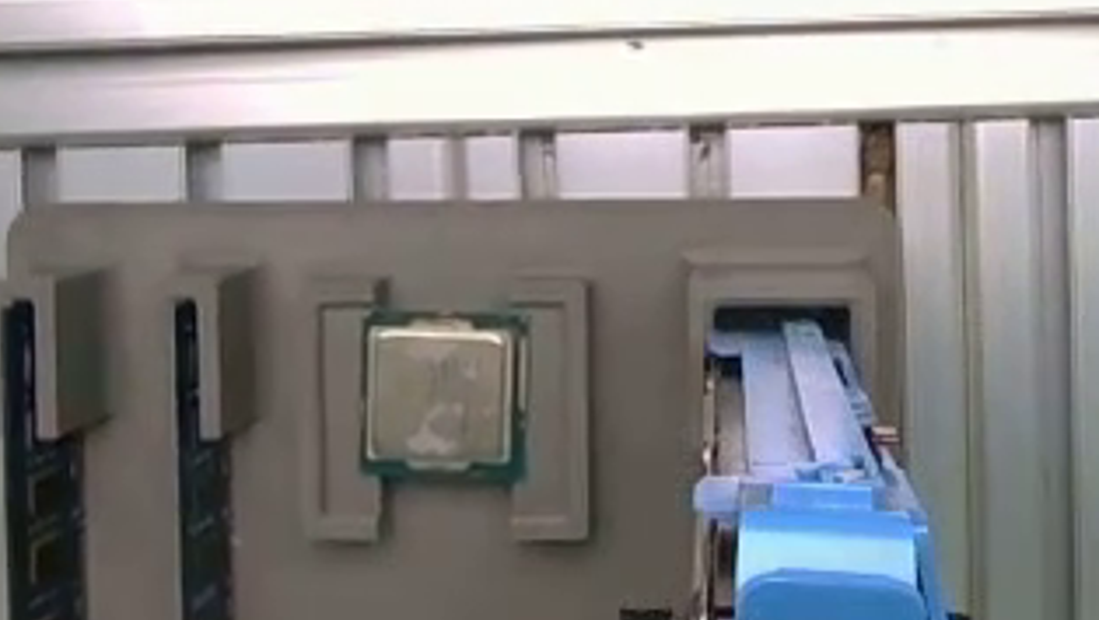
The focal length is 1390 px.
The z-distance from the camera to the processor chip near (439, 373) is 31 cm.
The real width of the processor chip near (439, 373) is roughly 3 cm.
